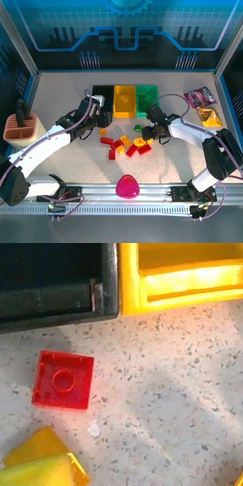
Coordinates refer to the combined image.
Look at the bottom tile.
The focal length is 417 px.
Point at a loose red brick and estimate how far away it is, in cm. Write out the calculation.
Position in the image: (62, 381)
Endpoints: (35, 377), (91, 385)
Span in pixels = √((91 - 35)² + (385 - 377)²) = 57 px
True span ≈ 3.2 cm
Depth = focal length × true span / span in pixels = 417 × 3.2 / 57 = 23.4 cm
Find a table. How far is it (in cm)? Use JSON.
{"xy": [180, 338], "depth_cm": 29.2}
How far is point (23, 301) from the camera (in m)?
0.232
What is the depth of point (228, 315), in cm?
30.6
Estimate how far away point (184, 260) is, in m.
0.306
